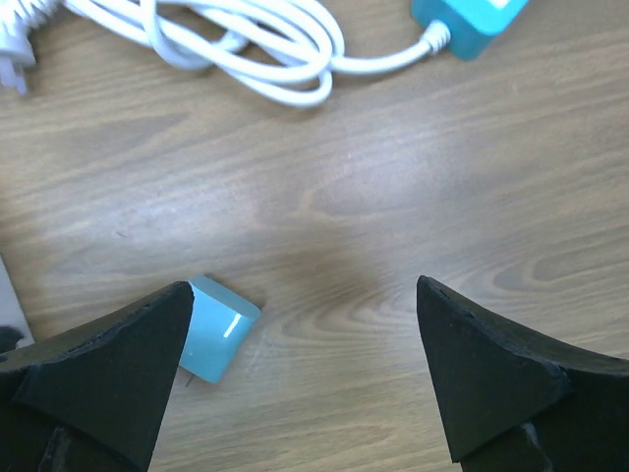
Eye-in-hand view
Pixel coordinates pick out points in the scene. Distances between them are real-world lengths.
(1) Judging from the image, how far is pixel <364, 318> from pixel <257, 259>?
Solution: 7.2 cm
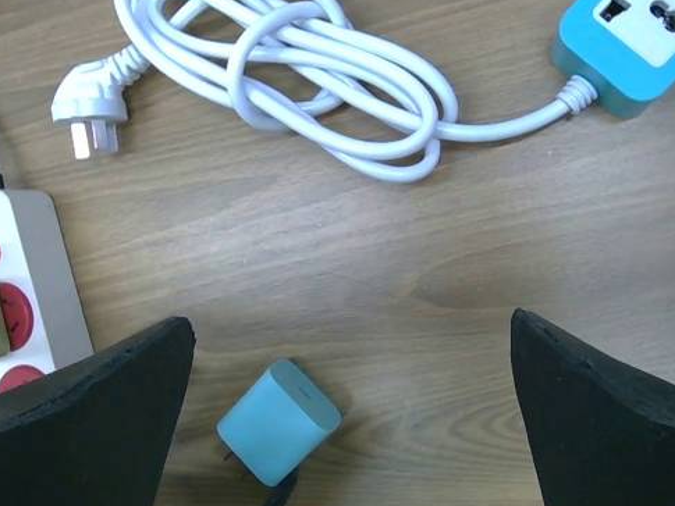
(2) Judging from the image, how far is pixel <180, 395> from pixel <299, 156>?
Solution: 16.0 cm
